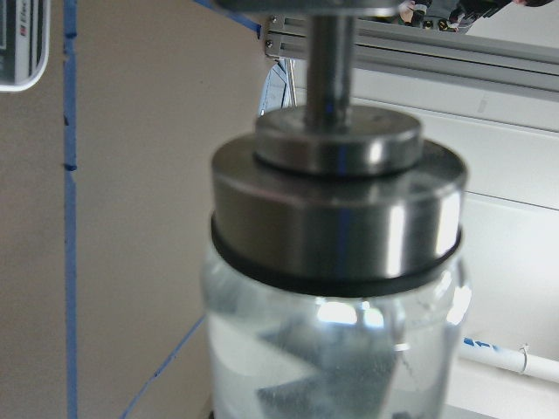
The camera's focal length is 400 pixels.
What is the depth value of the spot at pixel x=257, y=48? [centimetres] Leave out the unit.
54.7

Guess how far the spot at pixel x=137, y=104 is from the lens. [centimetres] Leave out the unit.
31.0

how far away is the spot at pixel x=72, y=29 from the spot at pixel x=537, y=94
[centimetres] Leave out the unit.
50.8

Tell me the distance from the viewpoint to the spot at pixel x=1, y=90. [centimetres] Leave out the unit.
17.4

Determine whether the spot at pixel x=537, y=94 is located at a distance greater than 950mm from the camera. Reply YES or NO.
NO

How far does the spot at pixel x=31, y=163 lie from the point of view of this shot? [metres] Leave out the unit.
0.223

